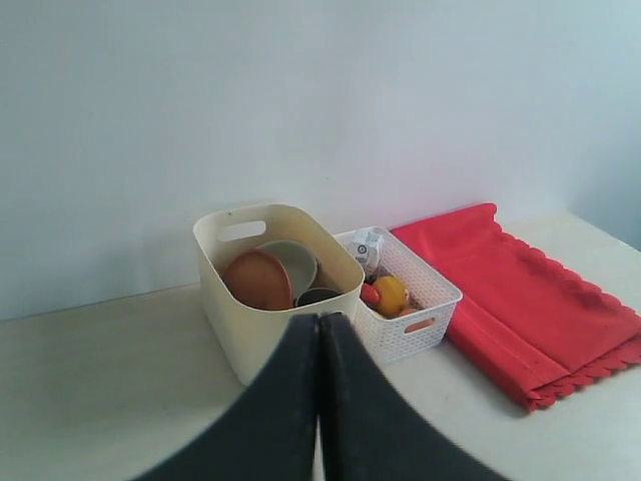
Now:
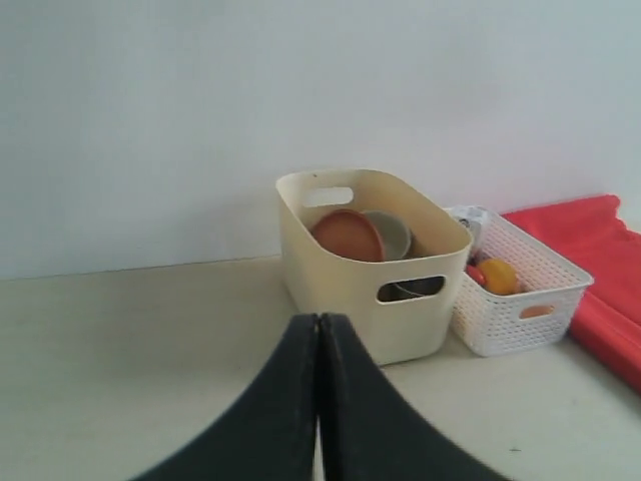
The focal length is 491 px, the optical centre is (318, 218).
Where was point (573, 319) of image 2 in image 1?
[449, 325]
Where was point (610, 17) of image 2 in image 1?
[478, 58]
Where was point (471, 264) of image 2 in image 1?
[369, 282]
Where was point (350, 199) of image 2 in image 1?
[263, 231]
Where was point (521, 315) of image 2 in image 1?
[405, 330]
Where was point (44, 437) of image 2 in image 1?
out of view
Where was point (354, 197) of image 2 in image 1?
[266, 229]
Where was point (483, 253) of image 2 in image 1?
[381, 266]
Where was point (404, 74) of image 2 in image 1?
[304, 119]
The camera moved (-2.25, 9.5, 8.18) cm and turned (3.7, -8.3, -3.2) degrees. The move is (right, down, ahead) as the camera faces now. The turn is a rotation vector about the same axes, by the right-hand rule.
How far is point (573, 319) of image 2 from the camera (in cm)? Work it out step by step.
Same point in image 1: (449, 325)
Lens distortion: small
Without the rotation = (449, 325) rotated by (-3.7, 8.3, 3.2) degrees = (524, 375)
Shift in y = 375 - 319 = 56 px
Pixels from centre = 375 - 218 = 157 px
Depth = (focal length · move down - pixels from centre · move ahead) / shift = (491 · 9.5 - 157 · 8.18) / 56 = (4664.5 - 1284.26) / 56 = 3380.24 / 56 = 60.4 cm
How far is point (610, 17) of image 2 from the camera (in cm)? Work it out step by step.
Same point in image 1: (478, 58)
Lens distortion: small
Without the rotation = (478, 58) rotated by (-3.7, 8.3, 3.2) degrees = (566, 95)
Shift in y = 95 - 17 = 78 px
Pixels from centre = 95 - 218 = -123 px
Depth = (focal length · move down - pixels from centre · move ahead) / shift = (491 · 9.5 - (-123) · 8.18) / 78 = (4664.5 - (-1006.14)) / 78 = 5670.64 / 78 = 72.7 cm
